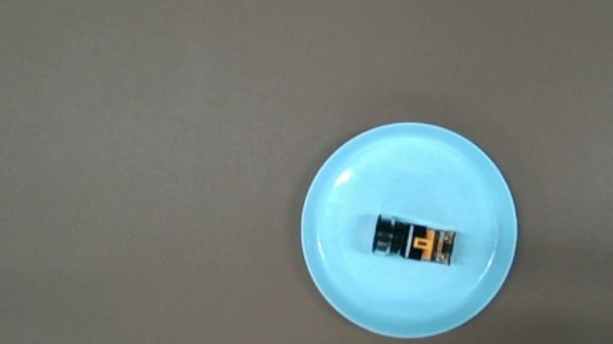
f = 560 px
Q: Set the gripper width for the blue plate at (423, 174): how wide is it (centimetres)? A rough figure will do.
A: approx. 18 cm
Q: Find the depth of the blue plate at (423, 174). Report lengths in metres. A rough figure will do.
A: approx. 0.49 m
